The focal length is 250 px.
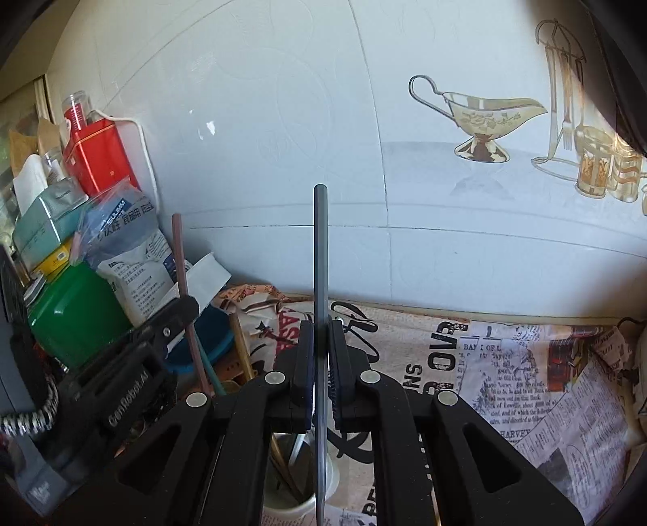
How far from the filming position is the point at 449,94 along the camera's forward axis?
0.150m

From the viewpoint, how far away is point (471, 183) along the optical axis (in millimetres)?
194

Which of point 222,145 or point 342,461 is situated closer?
point 342,461

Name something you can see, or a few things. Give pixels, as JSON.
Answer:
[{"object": "cup", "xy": [299, 506]}, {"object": "grey chopstick", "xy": [320, 259]}]

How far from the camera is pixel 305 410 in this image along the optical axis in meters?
0.067

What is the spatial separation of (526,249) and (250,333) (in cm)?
40.9

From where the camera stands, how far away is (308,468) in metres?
0.180

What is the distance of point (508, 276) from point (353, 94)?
0.263 metres

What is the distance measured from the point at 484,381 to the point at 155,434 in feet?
1.157

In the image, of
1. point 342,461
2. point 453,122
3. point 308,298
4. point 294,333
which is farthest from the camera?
point 294,333

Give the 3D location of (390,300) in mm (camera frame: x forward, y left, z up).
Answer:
(331, -102, -45)

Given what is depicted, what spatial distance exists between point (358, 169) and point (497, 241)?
0.170 metres

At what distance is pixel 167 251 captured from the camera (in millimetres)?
352

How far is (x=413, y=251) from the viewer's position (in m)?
0.271

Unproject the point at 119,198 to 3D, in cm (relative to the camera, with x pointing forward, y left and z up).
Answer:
(28.1, 29.9, 10.4)

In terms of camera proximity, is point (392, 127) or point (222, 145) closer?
point (392, 127)

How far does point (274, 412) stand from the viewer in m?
0.066

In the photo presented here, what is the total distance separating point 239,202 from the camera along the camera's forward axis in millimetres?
314
